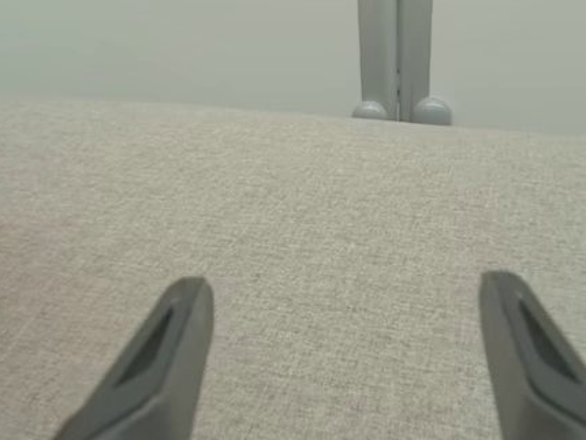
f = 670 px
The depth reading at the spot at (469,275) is 24.6 centimeters.
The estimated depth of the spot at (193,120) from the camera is 40.7 centimeters.
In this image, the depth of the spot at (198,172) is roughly 33.4 centimeters.
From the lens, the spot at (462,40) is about 65.7 centimeters away.
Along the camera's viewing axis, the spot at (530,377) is 8.2 centimeters out.
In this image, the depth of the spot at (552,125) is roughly 66.7 centimeters.
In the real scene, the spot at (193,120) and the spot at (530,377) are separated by 34.6 centimeters, point to point.
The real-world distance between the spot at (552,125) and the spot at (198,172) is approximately 45.9 centimeters.
